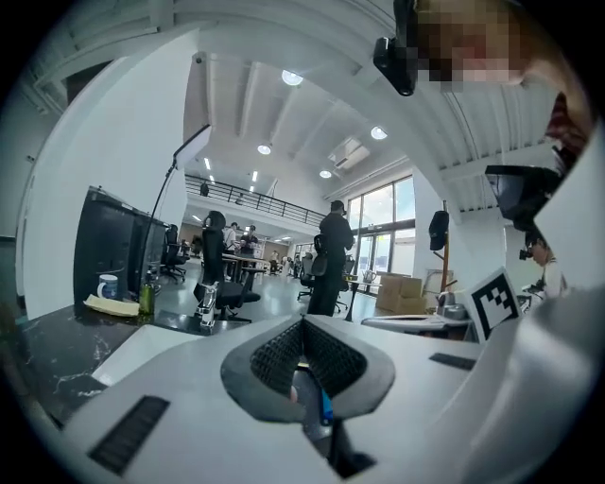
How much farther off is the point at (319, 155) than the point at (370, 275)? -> 3.64 meters.
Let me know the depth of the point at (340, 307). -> 3.01 meters.
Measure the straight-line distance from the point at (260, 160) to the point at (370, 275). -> 6.73 meters.
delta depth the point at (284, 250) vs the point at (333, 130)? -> 3.12 meters.
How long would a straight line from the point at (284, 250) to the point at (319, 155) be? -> 5.03 meters.
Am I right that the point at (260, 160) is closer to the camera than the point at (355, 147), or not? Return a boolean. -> False
